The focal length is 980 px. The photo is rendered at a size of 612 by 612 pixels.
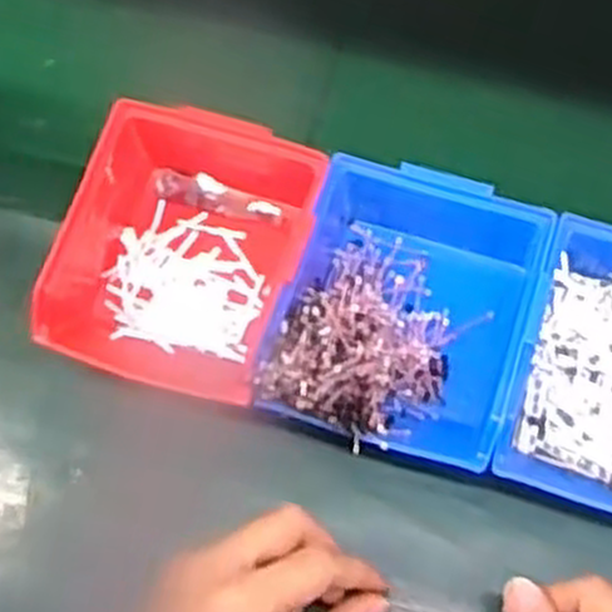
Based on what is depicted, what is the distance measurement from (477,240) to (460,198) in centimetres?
2.8

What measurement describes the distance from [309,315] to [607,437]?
0.540 ft

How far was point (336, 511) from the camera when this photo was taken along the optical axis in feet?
1.718

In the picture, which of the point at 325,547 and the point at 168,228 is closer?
the point at 325,547

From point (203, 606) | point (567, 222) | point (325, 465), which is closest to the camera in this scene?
point (203, 606)

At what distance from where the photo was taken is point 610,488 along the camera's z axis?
473 mm

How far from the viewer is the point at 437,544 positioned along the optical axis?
19.92 inches

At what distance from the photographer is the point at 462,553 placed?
1.642ft

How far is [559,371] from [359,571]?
0.480 ft

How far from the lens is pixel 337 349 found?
0.471 m

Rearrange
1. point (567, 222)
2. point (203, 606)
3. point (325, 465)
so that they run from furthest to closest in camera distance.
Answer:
1. point (325, 465)
2. point (567, 222)
3. point (203, 606)

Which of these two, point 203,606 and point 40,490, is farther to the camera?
point 40,490

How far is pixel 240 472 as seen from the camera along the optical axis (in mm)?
535

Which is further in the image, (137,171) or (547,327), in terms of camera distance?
(137,171)

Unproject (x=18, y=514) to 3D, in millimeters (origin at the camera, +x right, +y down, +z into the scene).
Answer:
(-147, 108, 521)

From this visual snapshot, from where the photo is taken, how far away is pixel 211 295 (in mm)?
547

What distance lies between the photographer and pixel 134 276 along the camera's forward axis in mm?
556

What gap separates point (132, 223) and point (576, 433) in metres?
0.272

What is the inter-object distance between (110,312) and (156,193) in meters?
0.076

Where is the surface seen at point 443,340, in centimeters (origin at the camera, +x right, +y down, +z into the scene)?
(7.4, 1.9, 52.2)

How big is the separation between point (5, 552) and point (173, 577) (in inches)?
4.72

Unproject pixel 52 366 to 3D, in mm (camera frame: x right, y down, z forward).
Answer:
(-140, 34, 558)

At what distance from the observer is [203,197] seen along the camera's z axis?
568 millimetres
